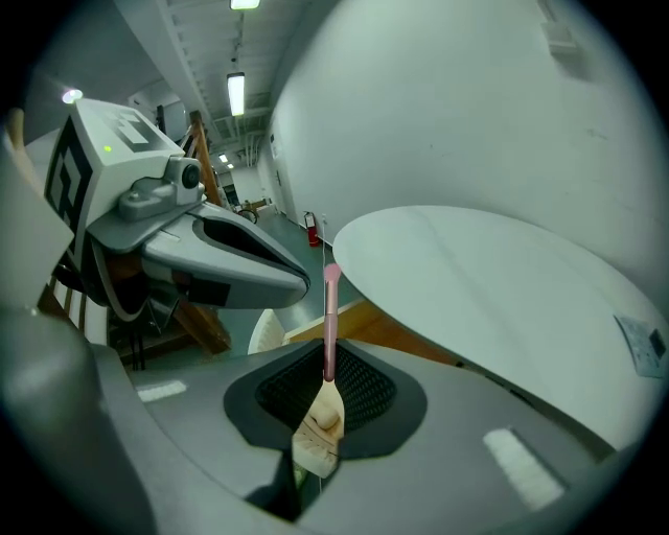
Give me the depth of the thin pink stick at (329, 324). Answer in centimeters.
11.5 cm.
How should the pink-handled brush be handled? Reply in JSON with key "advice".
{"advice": "Hold it by the handle and avoid crushing the bristles."}
how far is the point at (264, 147) from the point at (309, 180) in real life
Answer in centimeters.
282.6 cm.
need distance the thin pink stick at (329, 324) to the point at (318, 156)
Answer in centimeters.
158.6 cm.
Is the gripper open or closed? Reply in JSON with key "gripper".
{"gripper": "closed"}
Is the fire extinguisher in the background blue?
No, it's red.
